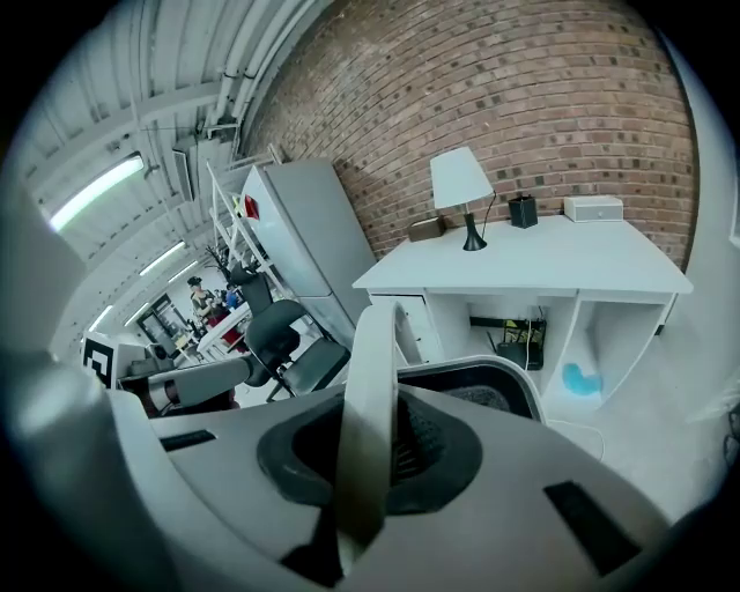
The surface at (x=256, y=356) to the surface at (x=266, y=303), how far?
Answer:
0.44 meters.
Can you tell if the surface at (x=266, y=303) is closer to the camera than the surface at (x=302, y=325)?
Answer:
Yes.
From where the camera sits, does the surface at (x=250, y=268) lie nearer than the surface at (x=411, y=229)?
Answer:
No.
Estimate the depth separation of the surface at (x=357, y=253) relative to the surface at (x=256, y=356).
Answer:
0.31 meters.
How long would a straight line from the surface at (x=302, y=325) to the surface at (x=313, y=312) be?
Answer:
0.45 meters.
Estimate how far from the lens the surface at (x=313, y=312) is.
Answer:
1.34 meters.
